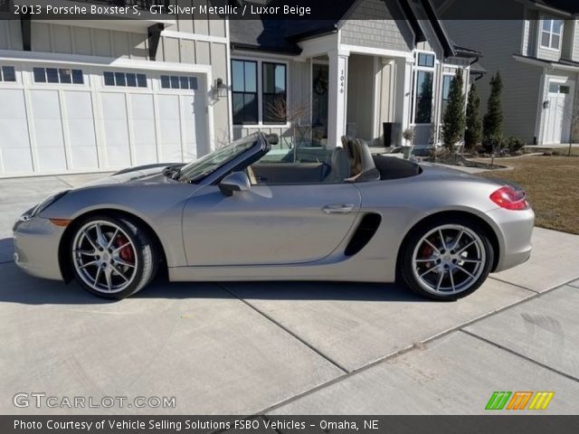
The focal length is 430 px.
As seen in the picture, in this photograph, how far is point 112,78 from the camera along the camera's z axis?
986cm

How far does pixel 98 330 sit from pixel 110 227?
31.9 inches

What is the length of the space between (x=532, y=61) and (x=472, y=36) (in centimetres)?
343

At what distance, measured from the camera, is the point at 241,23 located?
12.9 metres

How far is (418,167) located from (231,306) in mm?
1967

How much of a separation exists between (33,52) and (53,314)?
305 inches

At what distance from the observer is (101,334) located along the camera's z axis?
9.50 feet

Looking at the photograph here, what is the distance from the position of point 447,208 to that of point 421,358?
1.22m

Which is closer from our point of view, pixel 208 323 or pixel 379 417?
pixel 379 417

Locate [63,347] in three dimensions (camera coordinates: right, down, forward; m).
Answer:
(-1.41, 0.82, 2.72)

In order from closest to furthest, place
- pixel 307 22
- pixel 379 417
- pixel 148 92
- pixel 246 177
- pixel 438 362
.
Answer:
pixel 379 417 < pixel 438 362 < pixel 246 177 < pixel 148 92 < pixel 307 22

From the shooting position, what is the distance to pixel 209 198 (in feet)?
10.8

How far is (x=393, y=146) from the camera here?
1488 cm

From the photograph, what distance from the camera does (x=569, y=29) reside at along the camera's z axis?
22.1 m

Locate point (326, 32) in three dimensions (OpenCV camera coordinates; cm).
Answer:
(104, -525, 1234)

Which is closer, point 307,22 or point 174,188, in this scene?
point 174,188

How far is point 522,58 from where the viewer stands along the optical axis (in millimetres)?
20031

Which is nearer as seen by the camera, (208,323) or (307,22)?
(208,323)

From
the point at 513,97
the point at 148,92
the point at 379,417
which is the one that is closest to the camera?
the point at 379,417

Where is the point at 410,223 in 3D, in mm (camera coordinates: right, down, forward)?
(921, 52, 3316)

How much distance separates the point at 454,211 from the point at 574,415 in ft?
5.22

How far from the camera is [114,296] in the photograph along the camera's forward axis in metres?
3.37

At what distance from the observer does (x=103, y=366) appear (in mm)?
2531
